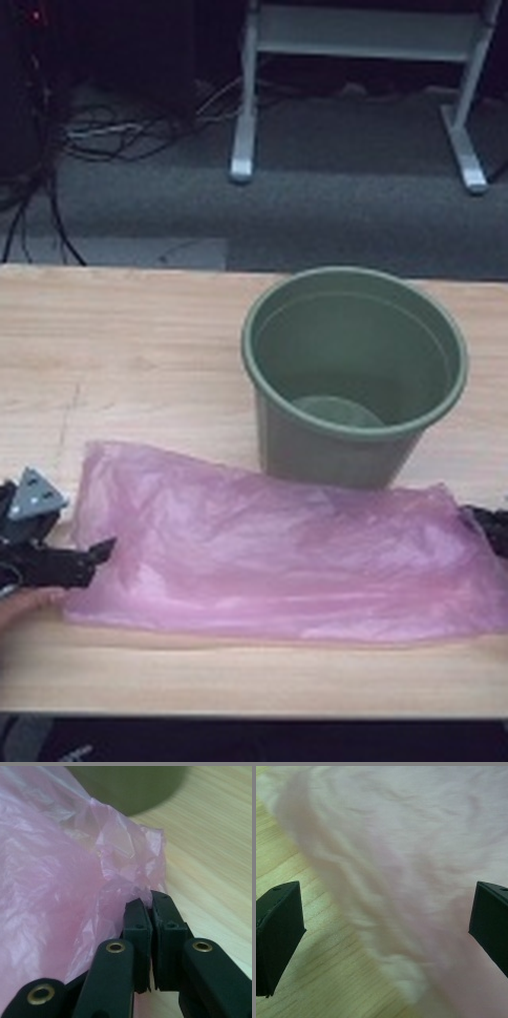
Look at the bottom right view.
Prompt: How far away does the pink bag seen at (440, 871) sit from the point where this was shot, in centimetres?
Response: 13.4 centimetres.

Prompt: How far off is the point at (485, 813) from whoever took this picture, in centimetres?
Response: Its depth is about 15.8 centimetres.

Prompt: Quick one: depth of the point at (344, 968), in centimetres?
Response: About 10.6 centimetres from the camera.

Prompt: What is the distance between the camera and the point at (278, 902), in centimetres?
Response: 7.3 centimetres or so.

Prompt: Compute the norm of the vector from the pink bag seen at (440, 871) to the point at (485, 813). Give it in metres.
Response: It comes to 0.060 metres.

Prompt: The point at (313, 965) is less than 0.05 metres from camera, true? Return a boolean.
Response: False

